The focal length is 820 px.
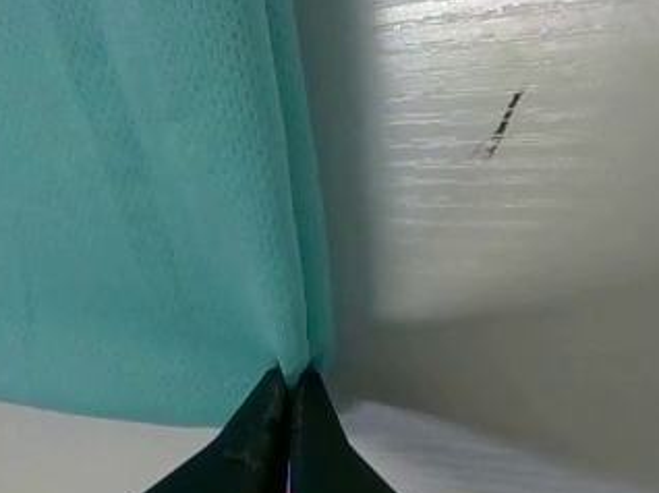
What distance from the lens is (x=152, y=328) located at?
0.531 ft

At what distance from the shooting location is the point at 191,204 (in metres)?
0.14

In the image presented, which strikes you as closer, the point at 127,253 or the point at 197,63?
the point at 197,63

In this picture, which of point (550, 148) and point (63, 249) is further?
point (63, 249)

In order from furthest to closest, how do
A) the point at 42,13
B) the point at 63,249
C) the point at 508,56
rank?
the point at 63,249
the point at 42,13
the point at 508,56

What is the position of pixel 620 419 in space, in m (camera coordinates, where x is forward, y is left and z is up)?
(0.126, -0.046, -0.027)

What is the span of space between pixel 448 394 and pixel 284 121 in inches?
2.13

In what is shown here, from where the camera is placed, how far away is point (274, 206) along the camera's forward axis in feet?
0.44

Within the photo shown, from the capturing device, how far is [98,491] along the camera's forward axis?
199mm

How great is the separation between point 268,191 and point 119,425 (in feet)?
0.27

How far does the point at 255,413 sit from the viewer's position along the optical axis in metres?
0.12

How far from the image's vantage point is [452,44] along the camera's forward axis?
0.390ft

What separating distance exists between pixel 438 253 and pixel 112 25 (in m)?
0.07

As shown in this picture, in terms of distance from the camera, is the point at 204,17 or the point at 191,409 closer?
the point at 204,17

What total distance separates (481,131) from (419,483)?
68mm

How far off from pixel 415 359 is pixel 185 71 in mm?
61

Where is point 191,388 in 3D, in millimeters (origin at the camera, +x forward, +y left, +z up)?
(165, 28, -29)

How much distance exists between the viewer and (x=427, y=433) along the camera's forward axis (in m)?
0.14

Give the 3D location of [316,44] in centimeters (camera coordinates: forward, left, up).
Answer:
(12.9, 0.2, 3.2)

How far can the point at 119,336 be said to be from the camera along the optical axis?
0.17 m

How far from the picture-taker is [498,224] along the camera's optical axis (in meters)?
0.12

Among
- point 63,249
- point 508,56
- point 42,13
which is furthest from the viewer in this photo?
point 63,249

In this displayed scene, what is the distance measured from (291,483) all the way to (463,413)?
56 mm
